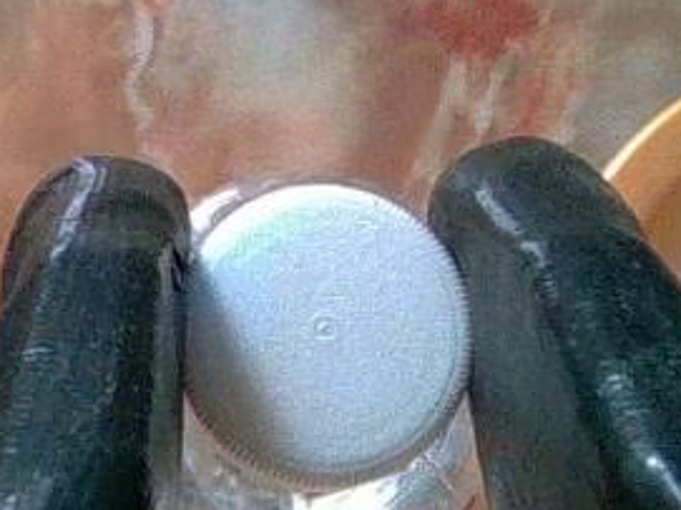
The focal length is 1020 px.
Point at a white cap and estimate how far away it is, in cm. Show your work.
Pixel: (325, 363)
Edges: (327, 184), (327, 488)
Size in the image = 488 − 184 = 304 px
Physical size ≈ 2.7 cm
Depth = focal length × physical size ÷ size in the image = 1020 × 2.7 ÷ 304 = 9.1 cm
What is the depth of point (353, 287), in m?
0.091
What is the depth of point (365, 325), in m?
0.090
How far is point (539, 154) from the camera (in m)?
0.098
